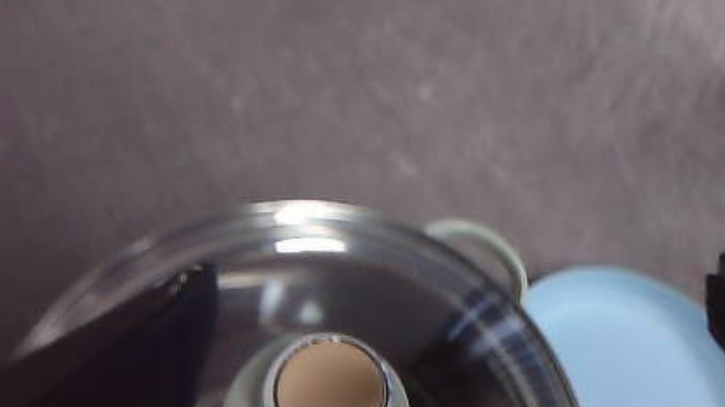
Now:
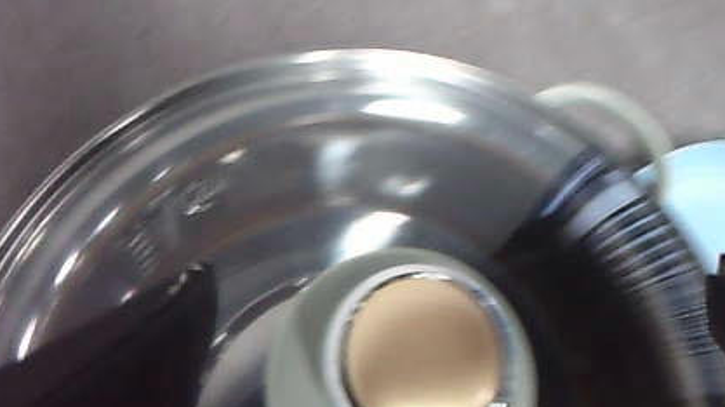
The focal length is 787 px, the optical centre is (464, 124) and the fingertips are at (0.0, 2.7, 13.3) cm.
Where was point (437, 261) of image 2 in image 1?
[342, 334]
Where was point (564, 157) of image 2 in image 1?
[446, 272]
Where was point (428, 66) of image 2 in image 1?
[342, 213]
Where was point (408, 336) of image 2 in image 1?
[322, 378]
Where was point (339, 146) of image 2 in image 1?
[272, 280]
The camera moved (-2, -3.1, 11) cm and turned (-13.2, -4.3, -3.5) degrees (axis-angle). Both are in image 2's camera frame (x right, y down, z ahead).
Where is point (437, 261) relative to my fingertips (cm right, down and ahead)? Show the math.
In image 1: (342, 334)
Lens distortion: small
With the camera's turn undone = (342, 334) rotated by (13.2, 4.3, 3.5) degrees = (398, 141)
Disparity in y = 141 - 261 = -120 px
Pixels from centre = 141 - 124 = 17 px
Depth = (focal length × move down - pixels from centre × move ahead) / disparity = (787 × (-3.1) - 17 × 11) / (-120) = (-2439.7 - 187) / (-120) = -2626.7 / (-120) = 21.9 cm
Right of the camera = (x - centre x) × depth / focal length = (437 - 464) × 21.9 / 787 = -0.8 cm
Down from the camera = (y - centre y) × depth / focal length = (261 - 124) × 21.9 / 787 = 3.8 cm
From the fingertips = (right, down, depth) - fingertips = (-0.8, 3.8, 21.9) - (0.0, 2.7, 13.3) = (-0.8, 1.1, 8.6) cm
Between the fingers? no
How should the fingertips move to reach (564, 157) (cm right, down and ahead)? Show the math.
In image 1: (446, 272)
Lens distortion: small
With the camera's turn undone = (446, 272) rotated by (13.2, 4.3, 3.5) degrees = (502, 89)
Disparity in y = 89 - 157 = -68 px
Pixels from centre = 89 - 124 = -35 px
Depth = (focal length × move down - pixels from centre × move ahead) / disparity = (787 × (-3.1) - (-35) × 11) / (-68) = (-2439.7 - (-385)) / (-68) = -2054.7 / (-68) = 30.2 cm
Right of the camera = (x - centre x) × depth / focal length = (564 - 464) × 30.2 / 787 = 3.8 cm
Down from the camera = (y - centre y) × depth / focal length = (157 - 124) × 30.2 / 787 = 1.3 cm
From the fingertips = (right, down, depth) - fingertips = (3.8, 1.3, 30.2) - (0.0, 2.7, 13.3) = (3.8, -1.4, 16.9) cm
Between the fingers? no
